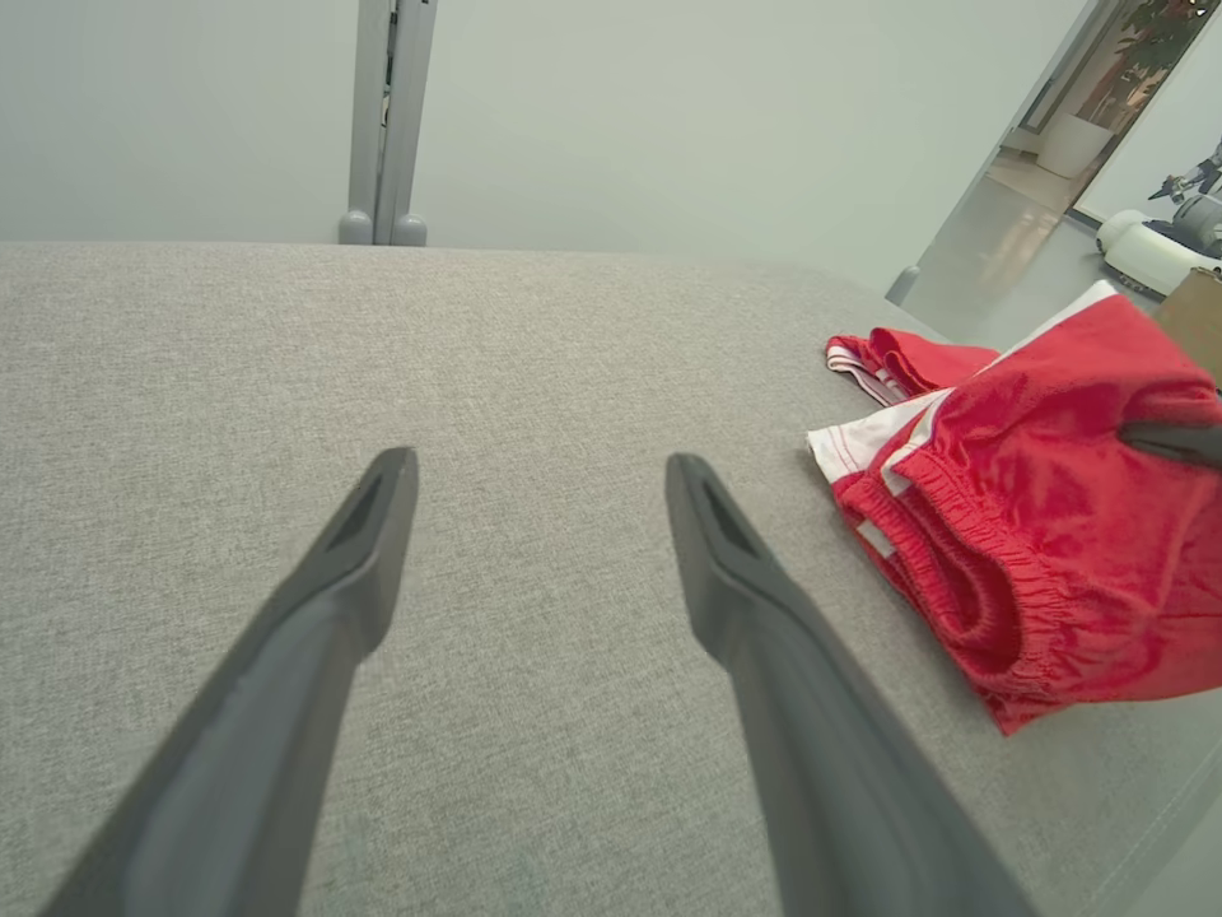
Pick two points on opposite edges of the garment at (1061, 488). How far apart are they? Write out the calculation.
Physical size ≈ 14.6 cm
Endpoints: (995, 362), (1169, 696)
Size in pixels = √((1169 − 995)² + (696 − 362)²) = 377 px
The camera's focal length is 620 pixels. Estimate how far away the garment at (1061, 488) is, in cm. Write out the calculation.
Distance = focal length × physical size / size in pixels = 620 × 14.6 / 377 = 24.0 cm
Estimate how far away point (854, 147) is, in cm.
93.7
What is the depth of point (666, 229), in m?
0.93
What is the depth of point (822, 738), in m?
0.06
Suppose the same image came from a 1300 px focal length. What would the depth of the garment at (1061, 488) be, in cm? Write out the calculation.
Distance = focal length × physical size / size in pixels = 1300 × 14.6 / 377 = 50.3 cm
